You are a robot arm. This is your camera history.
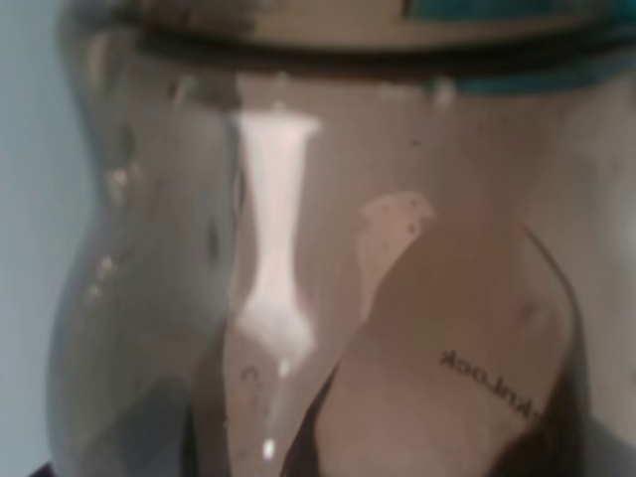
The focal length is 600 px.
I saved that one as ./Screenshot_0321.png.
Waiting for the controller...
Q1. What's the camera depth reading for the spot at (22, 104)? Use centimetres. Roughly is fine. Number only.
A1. 34

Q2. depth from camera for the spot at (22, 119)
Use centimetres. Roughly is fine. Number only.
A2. 34

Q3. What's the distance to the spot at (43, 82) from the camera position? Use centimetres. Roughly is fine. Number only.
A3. 34

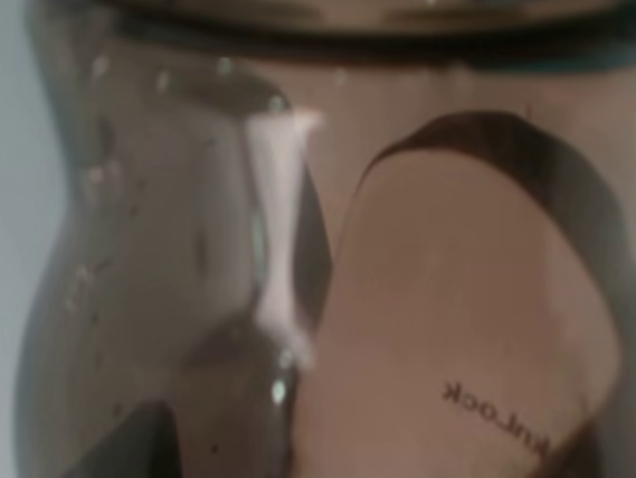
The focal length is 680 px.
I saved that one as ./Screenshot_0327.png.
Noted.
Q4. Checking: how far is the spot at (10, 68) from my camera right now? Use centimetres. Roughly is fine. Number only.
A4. 33

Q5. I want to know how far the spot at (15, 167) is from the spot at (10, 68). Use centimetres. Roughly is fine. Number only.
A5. 5

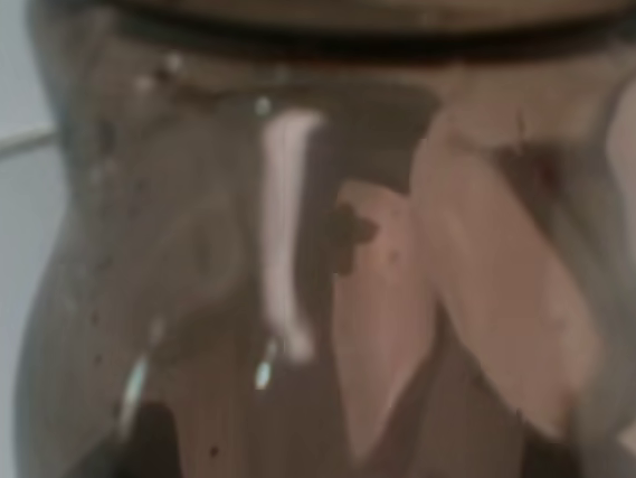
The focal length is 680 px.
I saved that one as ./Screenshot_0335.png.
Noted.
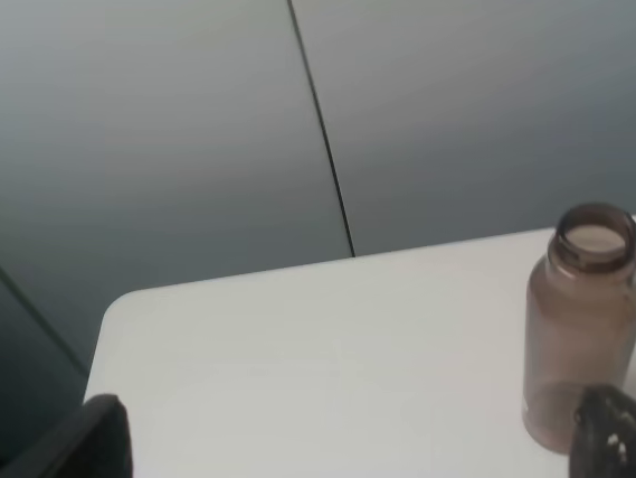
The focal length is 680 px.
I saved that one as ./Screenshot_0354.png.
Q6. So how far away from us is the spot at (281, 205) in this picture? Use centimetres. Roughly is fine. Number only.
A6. 78

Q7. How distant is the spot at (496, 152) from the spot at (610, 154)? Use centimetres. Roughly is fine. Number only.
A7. 12

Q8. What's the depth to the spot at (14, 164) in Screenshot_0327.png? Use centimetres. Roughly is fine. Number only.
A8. 33

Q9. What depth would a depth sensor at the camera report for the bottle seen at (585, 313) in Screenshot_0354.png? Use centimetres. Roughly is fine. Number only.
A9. 37

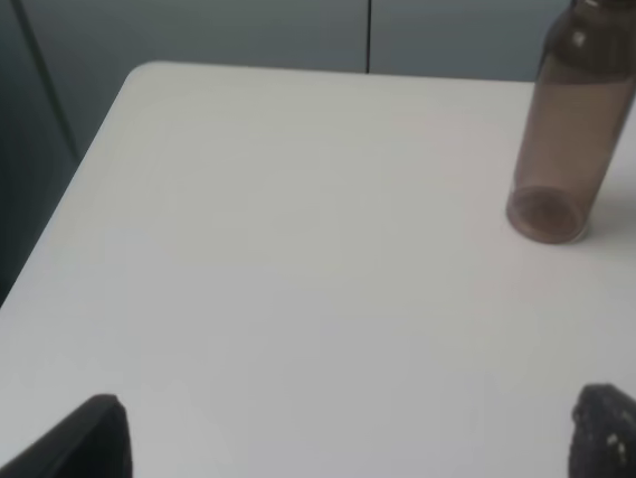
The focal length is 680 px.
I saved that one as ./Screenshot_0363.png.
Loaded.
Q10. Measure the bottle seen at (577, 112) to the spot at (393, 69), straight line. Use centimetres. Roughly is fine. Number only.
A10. 43

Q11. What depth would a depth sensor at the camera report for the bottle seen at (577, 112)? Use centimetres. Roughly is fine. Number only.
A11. 43

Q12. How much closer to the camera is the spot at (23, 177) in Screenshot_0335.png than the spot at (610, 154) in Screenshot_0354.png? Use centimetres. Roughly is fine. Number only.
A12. 40

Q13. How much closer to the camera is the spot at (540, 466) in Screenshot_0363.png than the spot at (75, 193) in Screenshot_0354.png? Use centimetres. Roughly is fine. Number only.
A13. 35

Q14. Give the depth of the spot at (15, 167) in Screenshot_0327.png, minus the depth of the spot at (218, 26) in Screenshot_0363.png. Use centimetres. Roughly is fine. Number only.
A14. -49

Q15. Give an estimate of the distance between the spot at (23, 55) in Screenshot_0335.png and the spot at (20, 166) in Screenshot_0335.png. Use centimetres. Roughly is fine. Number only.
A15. 5

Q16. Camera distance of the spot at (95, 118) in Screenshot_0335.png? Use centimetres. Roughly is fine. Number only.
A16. 34

